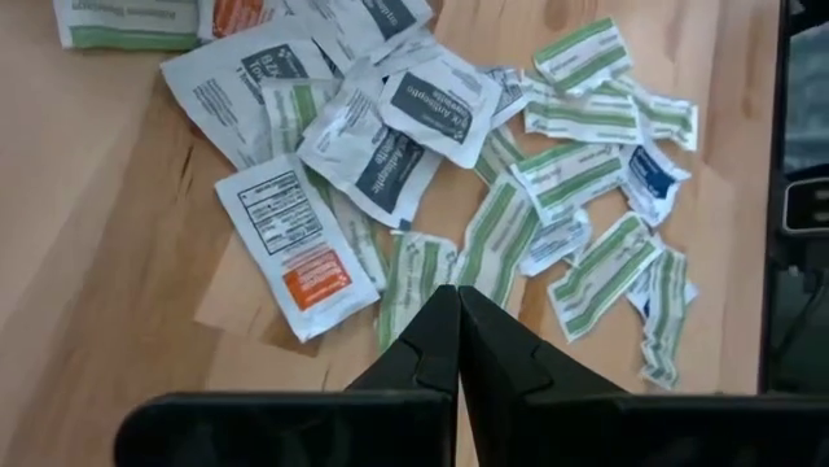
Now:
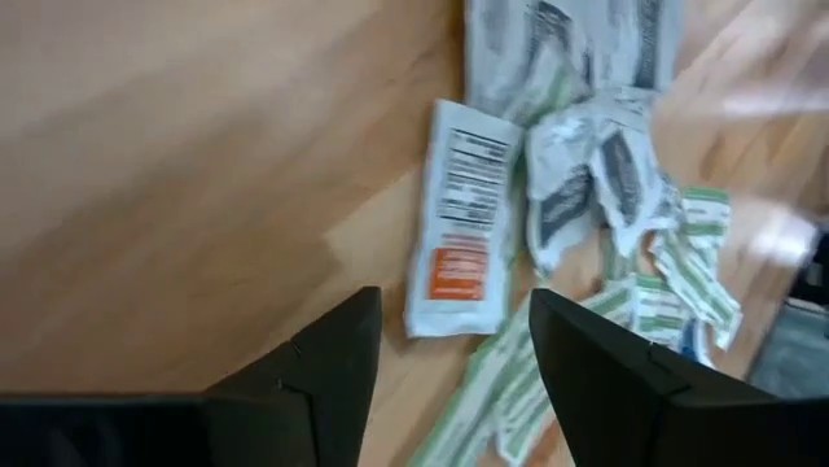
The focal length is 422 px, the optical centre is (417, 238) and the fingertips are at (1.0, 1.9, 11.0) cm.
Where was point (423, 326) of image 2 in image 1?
[313, 329]
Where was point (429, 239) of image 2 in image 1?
[272, 273]
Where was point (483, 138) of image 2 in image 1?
[267, 181]
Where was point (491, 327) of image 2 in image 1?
[374, 295]
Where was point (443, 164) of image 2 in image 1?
[247, 220]
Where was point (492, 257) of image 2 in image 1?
[339, 249]
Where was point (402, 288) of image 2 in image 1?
[280, 315]
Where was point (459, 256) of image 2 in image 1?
[308, 267]
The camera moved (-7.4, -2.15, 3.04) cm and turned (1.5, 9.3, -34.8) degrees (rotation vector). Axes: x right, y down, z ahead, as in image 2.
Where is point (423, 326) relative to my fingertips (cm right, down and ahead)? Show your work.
Match in image 1: (313, 329)
Lens distortion: small
Without the rotation = (313, 329) rotated by (-1.5, -9.3, 34.8) degrees = (200, 244)
Disparity in x = 200 - 423 = -223 px
Pixels from centre = 200 - 417 = -217 px
Depth = (focal length · move right - pixels from centre · move ahead) / disparity = (422 · (-7.4) - (-217) · 3.04) / (-223) = (-3122.8 - (-659.68)) / (-223) = -2463.12 / (-223) = 11.0 cm
Right of the camera = (x - centre x) · depth / focal length = (423 - 417) · 11.0 / 422 = 0.2 cm
Down from the camera = (y - centre y) · depth / focal length = (326 - 238) · 11.0 / 422 = 2.3 cm
Offset = (right, down, depth) - fingertips = (0.2, 2.3, 11.0) - (1.0, 1.9, 11.0) = (-0.8, 0.4, 0.0) cm
Between the fingers? yes
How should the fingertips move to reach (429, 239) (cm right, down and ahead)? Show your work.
Match in image 1: (272, 273)
Lens distortion: small
Without the rotation = (272, 273) rotated by (-1.5, -9.3, 34.8) degrees = (198, 170)
Disparity in x = 198 - 429 = -231 px
Pixels from centre = 198 - 417 = -219 px
Depth = (focal length · move right - pixels from centre · move ahead) / disparity = (422 · (-7.4) - (-219) · 3.04) / (-231) = (-3122.8 - (-665.76)) / (-231) = -2457.04 / (-231) = 10.6 cm
Right of the camera = (x - centre x) · depth / focal length = (429 - 417) · 10.6 / 422 = 0.3 cm
Down from the camera = (y - centre y) · depth / focal length = (239 - 238) · 10.6 / 422 = 0.0 cm
Offset = (right, down, depth) - fingertips = (0.3, 0.0, 10.6) - (1.0, 1.9, 11.0) = (-0.7, -1.9, -0.4) cm
Between the fingers? no
